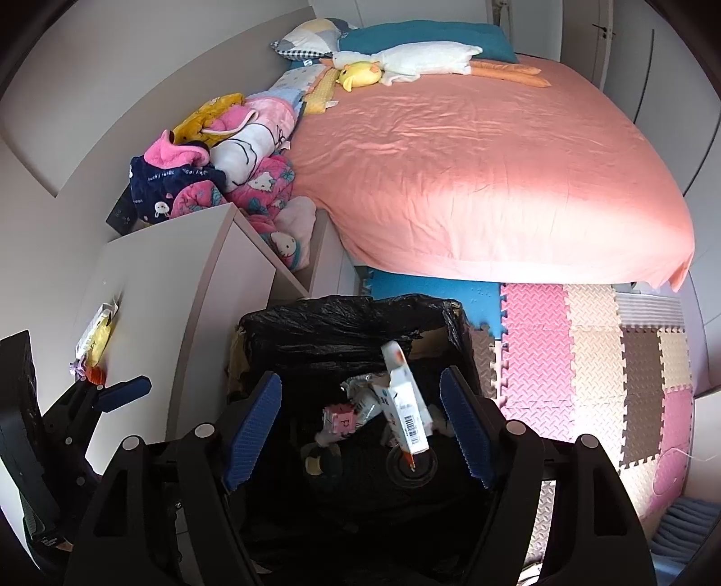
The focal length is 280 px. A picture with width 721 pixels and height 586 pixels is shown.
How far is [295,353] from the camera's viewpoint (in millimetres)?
444

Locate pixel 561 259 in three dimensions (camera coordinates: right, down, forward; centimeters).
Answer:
(65.9, -14.3, 72.4)

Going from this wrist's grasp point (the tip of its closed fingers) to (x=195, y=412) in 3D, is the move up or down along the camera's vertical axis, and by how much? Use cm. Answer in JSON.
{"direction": "down", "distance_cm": 10.3}

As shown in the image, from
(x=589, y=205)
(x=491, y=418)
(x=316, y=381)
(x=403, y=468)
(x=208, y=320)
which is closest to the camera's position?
(x=491, y=418)

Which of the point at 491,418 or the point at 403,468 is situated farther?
the point at 403,468

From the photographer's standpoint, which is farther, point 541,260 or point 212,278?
point 541,260

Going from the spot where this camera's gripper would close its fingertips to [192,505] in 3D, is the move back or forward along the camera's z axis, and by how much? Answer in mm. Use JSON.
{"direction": "back", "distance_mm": 86}

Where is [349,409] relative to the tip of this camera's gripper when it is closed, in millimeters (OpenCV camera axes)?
(-20, 141, 310)

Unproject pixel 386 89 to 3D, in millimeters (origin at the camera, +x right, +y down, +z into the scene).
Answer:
(112, -938, 942)

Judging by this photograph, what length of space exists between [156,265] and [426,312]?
0.420 m

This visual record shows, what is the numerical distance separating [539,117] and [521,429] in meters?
1.156

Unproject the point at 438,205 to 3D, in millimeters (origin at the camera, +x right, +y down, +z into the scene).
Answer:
(209, -262, 690)

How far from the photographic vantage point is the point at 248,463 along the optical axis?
74mm

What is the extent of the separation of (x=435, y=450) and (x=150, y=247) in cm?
59.8

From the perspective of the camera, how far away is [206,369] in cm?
31.8

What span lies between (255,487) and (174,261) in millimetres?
360

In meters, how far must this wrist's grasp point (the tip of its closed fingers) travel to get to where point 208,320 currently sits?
0.287

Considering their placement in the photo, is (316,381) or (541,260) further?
(541,260)

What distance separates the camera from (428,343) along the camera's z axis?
1.440 ft

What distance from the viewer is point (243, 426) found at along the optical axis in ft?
0.252

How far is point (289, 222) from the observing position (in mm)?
667

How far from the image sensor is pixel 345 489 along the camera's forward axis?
412 millimetres

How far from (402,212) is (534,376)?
2.316 feet

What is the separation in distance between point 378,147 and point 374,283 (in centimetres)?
52.6

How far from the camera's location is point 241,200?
620 millimetres

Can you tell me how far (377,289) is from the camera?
108.3 cm

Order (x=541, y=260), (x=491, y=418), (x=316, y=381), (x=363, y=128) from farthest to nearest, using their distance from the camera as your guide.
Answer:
1. (x=363, y=128)
2. (x=541, y=260)
3. (x=316, y=381)
4. (x=491, y=418)
